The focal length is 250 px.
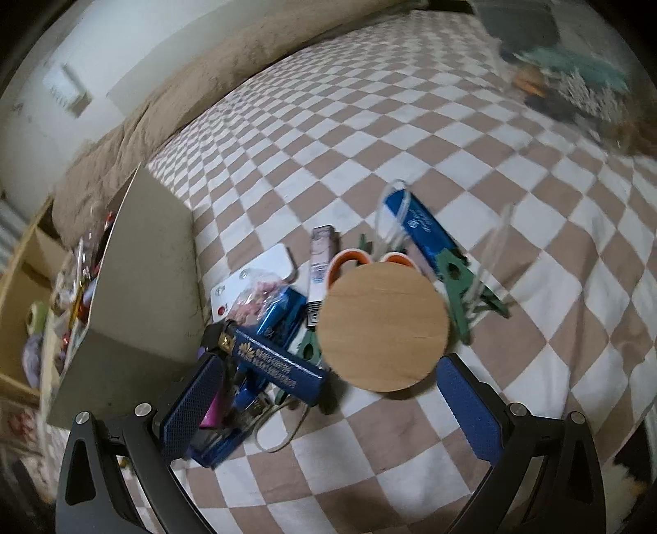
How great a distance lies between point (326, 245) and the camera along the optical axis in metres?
0.181

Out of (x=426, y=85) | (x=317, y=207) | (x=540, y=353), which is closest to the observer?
(x=540, y=353)

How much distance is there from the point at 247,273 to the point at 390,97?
0.283 metres

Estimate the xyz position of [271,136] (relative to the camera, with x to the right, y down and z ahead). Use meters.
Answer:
(-0.091, -0.222, 0.331)

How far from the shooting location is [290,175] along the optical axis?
25.7cm

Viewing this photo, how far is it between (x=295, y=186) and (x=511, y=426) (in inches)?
9.99

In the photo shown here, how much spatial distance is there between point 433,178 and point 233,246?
0.195m

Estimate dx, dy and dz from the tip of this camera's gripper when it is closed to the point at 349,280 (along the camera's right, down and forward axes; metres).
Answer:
(0.009, -0.037, 0.005)

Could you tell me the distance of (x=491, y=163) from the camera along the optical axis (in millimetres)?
164

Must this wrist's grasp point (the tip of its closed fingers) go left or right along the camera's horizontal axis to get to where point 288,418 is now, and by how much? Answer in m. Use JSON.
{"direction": "left", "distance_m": 0.028}

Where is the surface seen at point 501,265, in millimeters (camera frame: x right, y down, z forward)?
(103, -10, 129)

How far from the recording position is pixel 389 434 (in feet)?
0.372

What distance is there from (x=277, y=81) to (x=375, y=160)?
526mm

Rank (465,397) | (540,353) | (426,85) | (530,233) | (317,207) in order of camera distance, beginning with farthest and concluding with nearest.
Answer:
1. (426,85)
2. (317,207)
3. (530,233)
4. (540,353)
5. (465,397)

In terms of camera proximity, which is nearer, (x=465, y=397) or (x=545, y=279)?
(x=465, y=397)

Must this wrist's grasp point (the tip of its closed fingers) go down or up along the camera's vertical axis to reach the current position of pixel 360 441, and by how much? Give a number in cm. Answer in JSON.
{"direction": "down", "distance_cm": 5.0}

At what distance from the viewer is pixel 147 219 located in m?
0.208

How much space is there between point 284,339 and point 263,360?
28mm

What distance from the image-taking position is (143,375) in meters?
0.149

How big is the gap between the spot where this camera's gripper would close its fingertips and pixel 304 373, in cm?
2.0

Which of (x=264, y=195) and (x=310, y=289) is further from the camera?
(x=264, y=195)

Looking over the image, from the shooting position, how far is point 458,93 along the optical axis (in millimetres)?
220

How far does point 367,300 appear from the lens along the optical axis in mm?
128

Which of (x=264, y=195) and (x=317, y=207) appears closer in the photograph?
(x=317, y=207)

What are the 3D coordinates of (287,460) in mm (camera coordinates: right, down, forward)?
(-27, 110, 127)

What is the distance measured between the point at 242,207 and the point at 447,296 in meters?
0.234

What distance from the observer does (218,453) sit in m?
0.141
